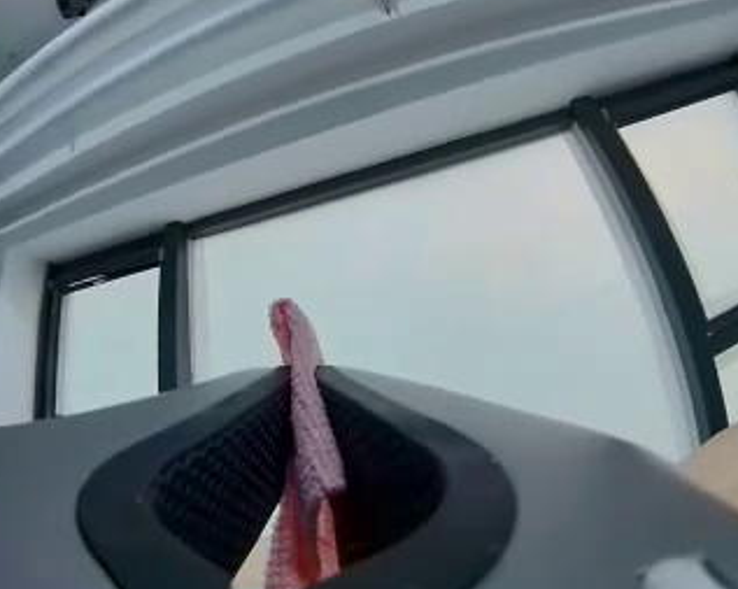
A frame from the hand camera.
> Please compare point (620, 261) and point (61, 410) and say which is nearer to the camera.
Going with point (620, 261).
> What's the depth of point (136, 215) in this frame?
115.3 centimeters from the camera.
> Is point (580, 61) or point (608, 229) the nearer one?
Pretty sure it's point (580, 61).
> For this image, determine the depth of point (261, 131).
Estimated at 98.5 centimeters.
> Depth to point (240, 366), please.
Roughly 125.0 centimeters.
